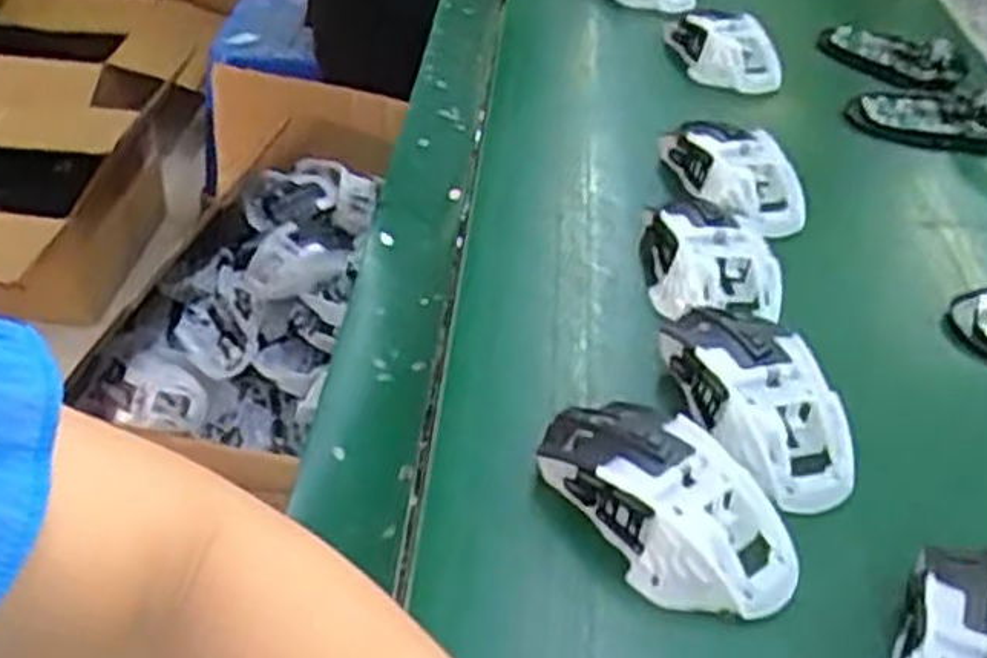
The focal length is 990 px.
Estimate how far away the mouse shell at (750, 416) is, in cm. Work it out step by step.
Edges: (705, 308), (830, 511)
Actual span ≈ 11.1 cm
Apparent span = √((830 - 705)² + (511 - 308)²) = 238 px
Distance = focal length · actual span / apparent span = 990 · 11.1 / 238 = 46.2 cm
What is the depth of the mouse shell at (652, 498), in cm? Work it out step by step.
Edges: (579, 406), (755, 621)
Actual span ≈ 11.6 cm
Apparent span = √((755 - 579)² + (621 - 406)²) = 278 px
Distance = focal length · actual span / apparent span = 990 · 11.6 / 278 = 41.3 cm
